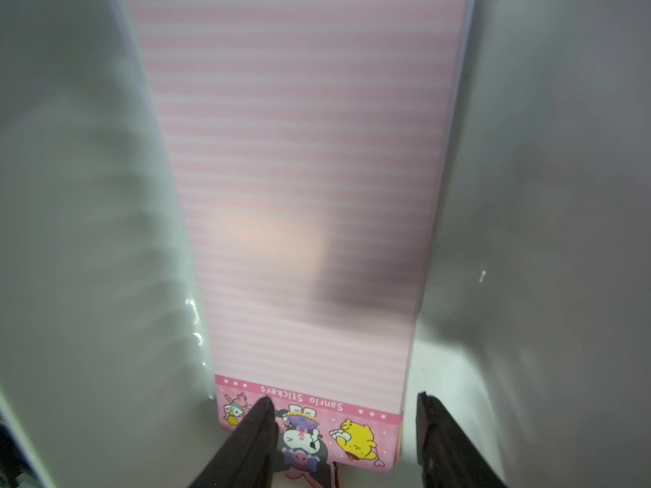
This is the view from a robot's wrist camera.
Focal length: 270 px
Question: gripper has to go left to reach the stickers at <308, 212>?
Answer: Yes

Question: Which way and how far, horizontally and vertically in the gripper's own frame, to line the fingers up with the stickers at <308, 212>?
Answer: 1.4 centimeters left, 5.5 centimeters up

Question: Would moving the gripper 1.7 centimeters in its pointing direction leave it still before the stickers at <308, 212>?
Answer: Yes

